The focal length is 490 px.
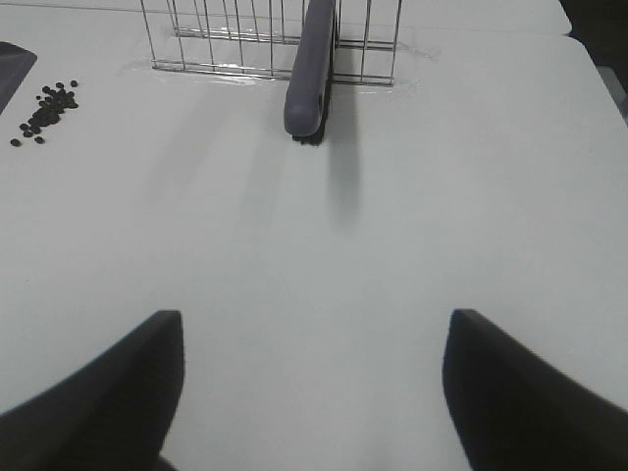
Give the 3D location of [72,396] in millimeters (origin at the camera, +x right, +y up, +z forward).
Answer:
(-38, -28, 78)

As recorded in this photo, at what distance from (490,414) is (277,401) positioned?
0.903 ft

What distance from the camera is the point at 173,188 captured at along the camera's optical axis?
1.561ft

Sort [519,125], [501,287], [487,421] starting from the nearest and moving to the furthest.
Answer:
[487,421]
[501,287]
[519,125]

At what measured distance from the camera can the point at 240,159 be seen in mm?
506

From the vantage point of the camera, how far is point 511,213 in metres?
0.469

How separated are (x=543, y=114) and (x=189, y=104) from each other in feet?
1.328

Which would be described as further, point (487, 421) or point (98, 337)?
point (98, 337)

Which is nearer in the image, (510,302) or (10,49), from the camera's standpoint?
(510,302)

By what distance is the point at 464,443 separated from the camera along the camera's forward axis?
0.359 feet

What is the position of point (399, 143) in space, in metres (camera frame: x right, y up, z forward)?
(0.092, 0.081, 0.529)

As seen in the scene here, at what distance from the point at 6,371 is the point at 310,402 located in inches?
8.69

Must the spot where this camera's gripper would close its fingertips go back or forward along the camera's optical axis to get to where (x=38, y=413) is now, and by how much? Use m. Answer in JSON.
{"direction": "back", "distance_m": 0.047}

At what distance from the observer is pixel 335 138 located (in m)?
0.532

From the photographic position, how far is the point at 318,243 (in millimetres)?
439

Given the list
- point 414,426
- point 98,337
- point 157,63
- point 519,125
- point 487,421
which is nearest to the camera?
point 487,421

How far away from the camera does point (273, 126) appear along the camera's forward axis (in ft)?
1.780

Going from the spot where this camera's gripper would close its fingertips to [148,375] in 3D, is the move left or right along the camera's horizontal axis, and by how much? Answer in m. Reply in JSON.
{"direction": "left", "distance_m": 0.032}

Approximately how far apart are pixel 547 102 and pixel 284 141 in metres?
0.316

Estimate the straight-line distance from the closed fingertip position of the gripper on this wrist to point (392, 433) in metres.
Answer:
0.251

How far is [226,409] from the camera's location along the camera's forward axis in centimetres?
34.5

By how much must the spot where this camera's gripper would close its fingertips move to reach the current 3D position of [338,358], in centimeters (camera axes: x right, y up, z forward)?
(1.8, -7.4, 25.0)

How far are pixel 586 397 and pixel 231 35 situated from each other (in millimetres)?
663

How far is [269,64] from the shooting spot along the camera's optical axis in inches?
24.53

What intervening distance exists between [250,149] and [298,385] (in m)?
0.257

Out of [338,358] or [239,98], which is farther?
[239,98]

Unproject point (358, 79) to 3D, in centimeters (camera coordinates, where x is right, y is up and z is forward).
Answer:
(5.4, 17.0, 60.3)
